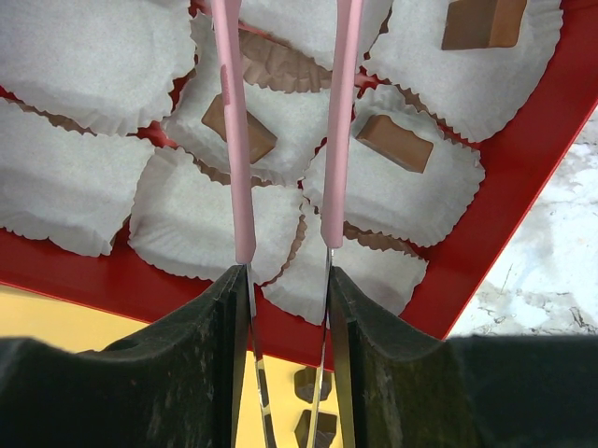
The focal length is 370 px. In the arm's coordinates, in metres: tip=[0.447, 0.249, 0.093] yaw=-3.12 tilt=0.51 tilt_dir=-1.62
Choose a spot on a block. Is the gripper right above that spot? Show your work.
Block: pixel (478, 23)
Spot straight below the gripper: (288, 222)
Offset right in the picture: about 0.084 m
Offset up in the picture: about 0.095 m
Picture right, in the arm's axes = (cos(yaw), sin(yaw)) = (cos(-3.12), sin(-3.12)) = (-1.000, -0.022)
Picture up, in the arm's axes = (-sin(yaw), cos(yaw)) = (0.022, -1.000)
Move = offset right * picture right + offset up * picture up = 0.084 * (-1.000, -0.022) + 0.095 * (0.022, -1.000) = (-0.082, -0.097) m
Target = tip + move = (0.447, 0.249) + (-0.082, -0.097) = (0.365, 0.152) m
Distance to move = sqrt((-0.082)^2 + (-0.097)^2) = 0.127 m
Lined up (within 0.02 m)? 0.127 >= 0.02, so no
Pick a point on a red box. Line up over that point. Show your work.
Red box: pixel (117, 284)
Spot straight below the gripper: (288, 222)
Offset right in the picture: about -0.086 m
Offset up in the picture: about -0.019 m
Picture right, in the arm's axes = (cos(yaw), sin(yaw)) = (cos(-3.12), sin(-3.12)) = (-1.000, -0.022)
Picture up, in the arm's axes = (-sin(yaw), cos(yaw)) = (0.022, -1.000)
Move = offset right * picture right + offset up * picture up = -0.086 * (-1.000, -0.022) + (-0.019) * (0.022, -1.000) = (0.086, 0.021) m
Target = tip + move = (0.447, 0.249) + (0.086, 0.021) = (0.533, 0.270) m
Distance to move = sqrt(0.086^2 + 0.021^2) = 0.089 m
Lined up before the move (within 0.02 m)? 0.089 >= 0.02, so no
